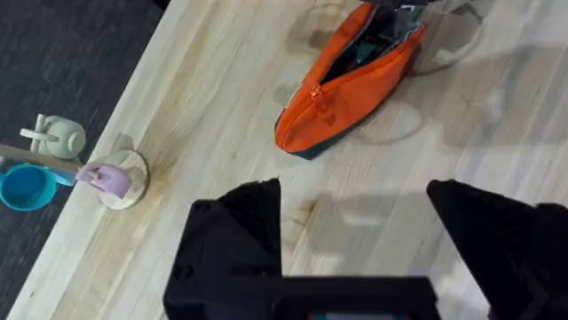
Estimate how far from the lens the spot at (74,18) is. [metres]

1.999 metres

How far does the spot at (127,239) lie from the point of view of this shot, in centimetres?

52.4 centimetres

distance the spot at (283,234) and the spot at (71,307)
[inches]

15.1 inches

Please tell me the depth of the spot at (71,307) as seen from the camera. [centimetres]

53.1 centimetres

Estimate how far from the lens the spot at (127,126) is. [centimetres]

56.8 centimetres

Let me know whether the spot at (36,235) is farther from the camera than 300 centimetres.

no

